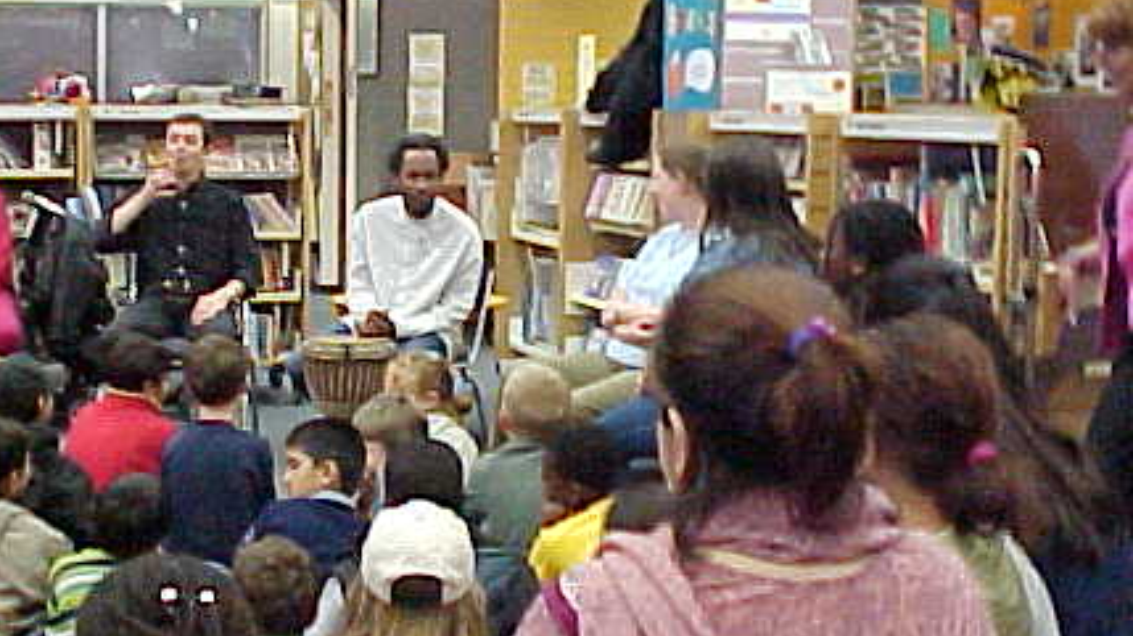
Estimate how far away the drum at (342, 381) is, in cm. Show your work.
Opposite edges: (302, 354), (394, 354)
Real size ~ 30.9 cm
Apparent size = 394 - 302 = 92 px
Focal length ~ 2260 px
Distance = focal length * real size / apparent size = 2260 * 30.9 / 92 = 759.1 cm
